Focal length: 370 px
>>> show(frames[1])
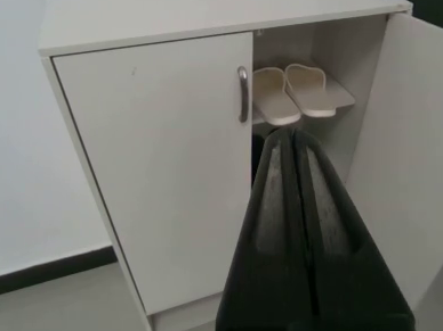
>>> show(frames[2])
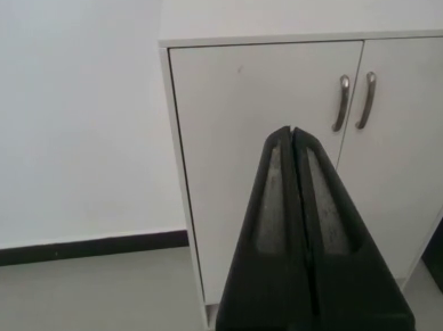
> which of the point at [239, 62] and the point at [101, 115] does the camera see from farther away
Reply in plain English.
From the camera's viewpoint, the farther of the point at [239, 62] and the point at [101, 115] is the point at [101, 115].
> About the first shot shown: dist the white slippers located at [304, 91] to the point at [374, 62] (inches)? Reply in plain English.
The estimated distance from the point at [374, 62] to the white slippers located at [304, 91] is 5.4 inches.
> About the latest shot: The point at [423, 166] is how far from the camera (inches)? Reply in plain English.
Seen from the camera, the point at [423, 166] lies at a depth of 24.0 inches.
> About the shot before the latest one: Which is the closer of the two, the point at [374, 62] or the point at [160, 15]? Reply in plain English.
Comparing how far the point at [374, 62] and the point at [160, 15] are from the camera, the nearer is the point at [160, 15].
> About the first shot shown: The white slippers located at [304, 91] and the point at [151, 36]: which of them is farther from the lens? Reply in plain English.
Ranking the white slippers located at [304, 91] and the point at [151, 36] by depth, the farther comes out as the white slippers located at [304, 91].
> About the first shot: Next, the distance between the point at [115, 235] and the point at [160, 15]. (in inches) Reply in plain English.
The vector from the point at [115, 235] to the point at [160, 15] has a length of 13.7 inches.
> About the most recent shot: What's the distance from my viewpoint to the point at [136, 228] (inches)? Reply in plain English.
By my estimate, the point at [136, 228] is 41.7 inches from the camera.
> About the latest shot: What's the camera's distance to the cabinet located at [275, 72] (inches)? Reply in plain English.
The photo places the cabinet located at [275, 72] at a depth of 18.1 inches.
